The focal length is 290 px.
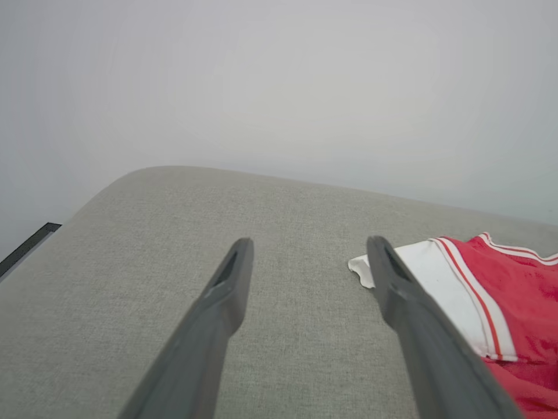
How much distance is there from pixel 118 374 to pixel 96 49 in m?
0.529

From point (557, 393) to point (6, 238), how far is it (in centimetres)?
101.8

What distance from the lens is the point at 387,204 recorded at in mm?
407

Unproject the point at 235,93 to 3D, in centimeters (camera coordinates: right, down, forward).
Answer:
(-8.0, -21.1, 52.9)

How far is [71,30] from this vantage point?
1.630 feet

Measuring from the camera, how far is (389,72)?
483mm

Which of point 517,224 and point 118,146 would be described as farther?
point 118,146

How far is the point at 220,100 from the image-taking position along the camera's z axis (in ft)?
1.765

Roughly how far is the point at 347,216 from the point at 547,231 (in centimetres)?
31.3

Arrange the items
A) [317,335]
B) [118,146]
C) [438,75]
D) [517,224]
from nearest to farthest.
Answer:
1. [317,335]
2. [517,224]
3. [438,75]
4. [118,146]

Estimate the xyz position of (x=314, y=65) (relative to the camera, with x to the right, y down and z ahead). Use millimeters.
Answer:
(61, -251, 488)

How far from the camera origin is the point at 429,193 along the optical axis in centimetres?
61.6

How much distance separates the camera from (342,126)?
1.789 ft

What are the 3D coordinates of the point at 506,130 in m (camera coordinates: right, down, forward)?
(0.464, -0.161, 0.526)

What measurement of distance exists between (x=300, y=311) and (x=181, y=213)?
198 millimetres

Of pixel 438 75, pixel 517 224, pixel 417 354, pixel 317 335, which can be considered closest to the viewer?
pixel 417 354

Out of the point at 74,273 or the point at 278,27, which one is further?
the point at 278,27

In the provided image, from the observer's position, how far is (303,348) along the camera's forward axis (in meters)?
0.232

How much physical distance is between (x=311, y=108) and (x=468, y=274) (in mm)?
390

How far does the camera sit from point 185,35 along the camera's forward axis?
1.578ft

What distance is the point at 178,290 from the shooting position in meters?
0.273

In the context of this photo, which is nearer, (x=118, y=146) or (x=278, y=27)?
(x=278, y=27)

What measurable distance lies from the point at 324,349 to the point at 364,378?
0.121 feet
